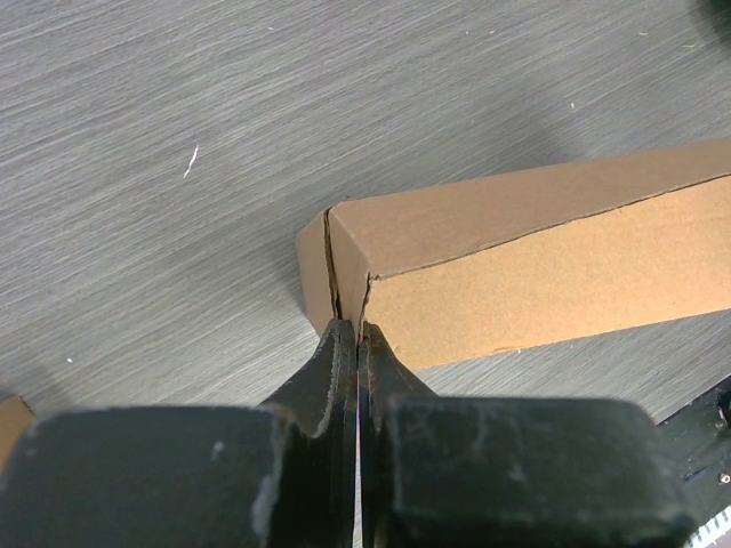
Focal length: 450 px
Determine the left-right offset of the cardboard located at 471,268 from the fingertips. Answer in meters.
right 0.040

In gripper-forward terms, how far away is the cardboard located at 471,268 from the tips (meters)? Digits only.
0.021

